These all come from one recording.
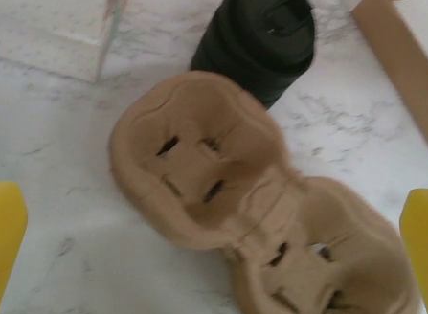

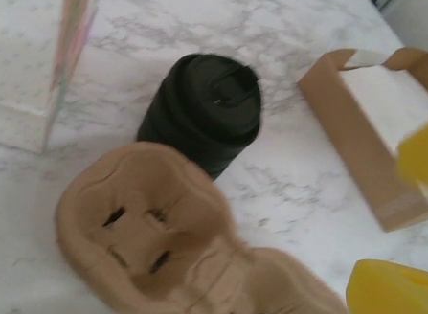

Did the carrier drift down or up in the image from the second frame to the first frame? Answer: up
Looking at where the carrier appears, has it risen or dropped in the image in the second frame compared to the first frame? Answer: dropped
